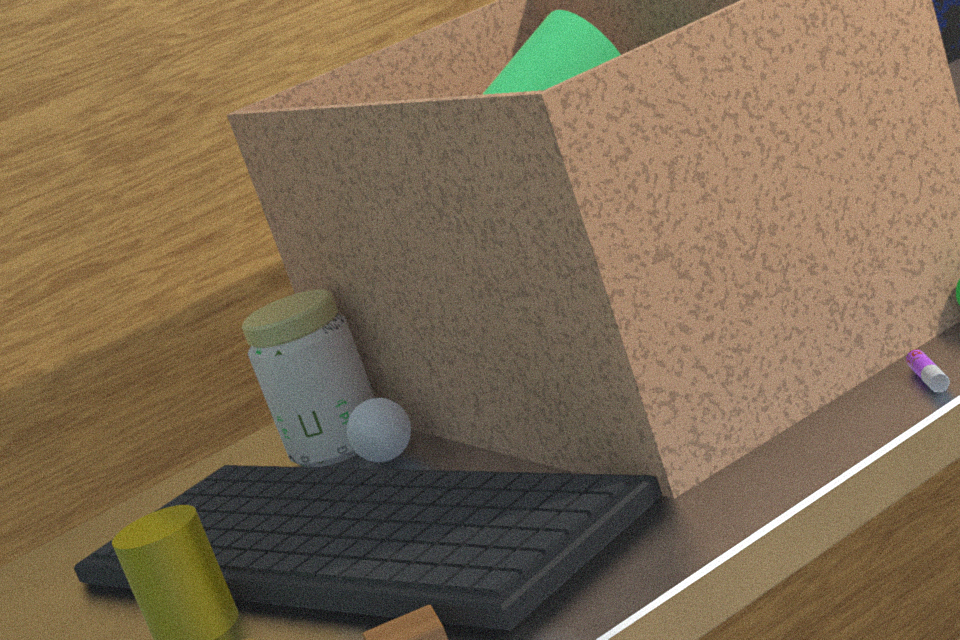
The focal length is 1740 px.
### From this vantage point, how far off is the cylinder at (175, 575)?
90.0 cm

### Depth estimate for the ball at (378, 430), please.
106.1 cm

### Which one is more distant from the lens: the keyboard at (402, 537) or the jar at (308, 374)?
the jar

### Is pixel (38, 418) less than 200 cm away from where the picture was taken? Reply YES or NO.
YES

